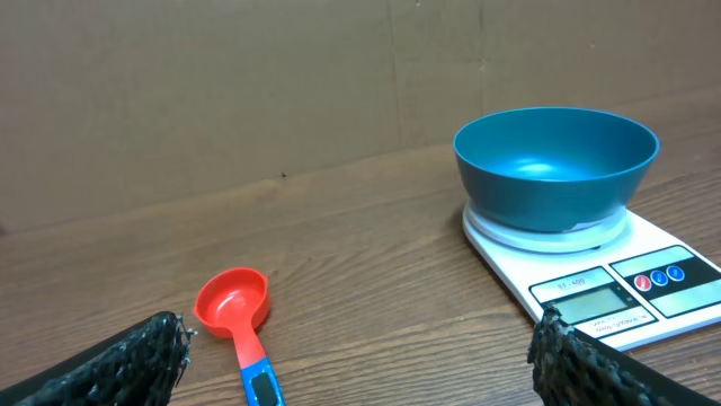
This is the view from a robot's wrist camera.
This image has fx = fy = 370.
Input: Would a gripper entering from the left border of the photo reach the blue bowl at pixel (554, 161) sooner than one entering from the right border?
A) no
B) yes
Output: A) no
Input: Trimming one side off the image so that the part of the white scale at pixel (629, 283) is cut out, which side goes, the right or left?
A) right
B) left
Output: A) right
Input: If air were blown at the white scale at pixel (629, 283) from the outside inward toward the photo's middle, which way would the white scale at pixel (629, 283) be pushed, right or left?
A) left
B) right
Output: A) left
